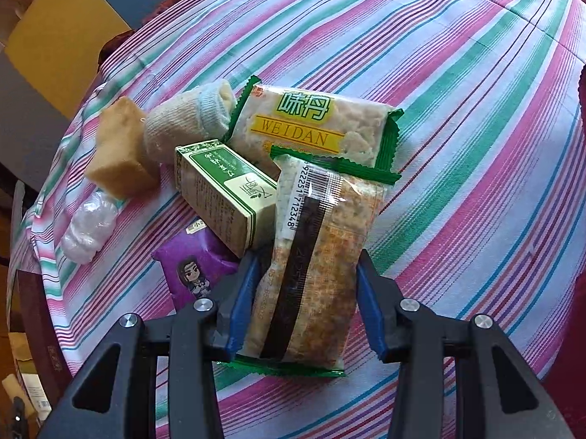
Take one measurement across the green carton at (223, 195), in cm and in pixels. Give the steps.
Actual size ≈ 3.8 cm
Edge pixels: (200, 218), (255, 167)
Size in pixels = √((255 - 200)² + (218 - 167)²) = 75 px
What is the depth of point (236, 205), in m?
0.104
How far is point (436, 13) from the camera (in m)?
0.175
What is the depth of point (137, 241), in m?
0.177
